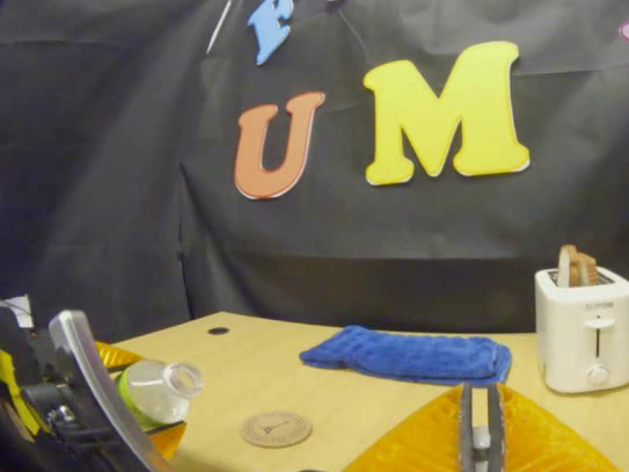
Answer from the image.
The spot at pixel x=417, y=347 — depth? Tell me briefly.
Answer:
Estimated at 58.5 centimeters.
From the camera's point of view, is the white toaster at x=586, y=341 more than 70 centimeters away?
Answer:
no
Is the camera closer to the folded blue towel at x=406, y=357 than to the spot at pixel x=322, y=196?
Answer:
yes
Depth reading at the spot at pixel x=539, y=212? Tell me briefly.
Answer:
The camera is 53.1 centimeters from the spot at pixel x=539, y=212.
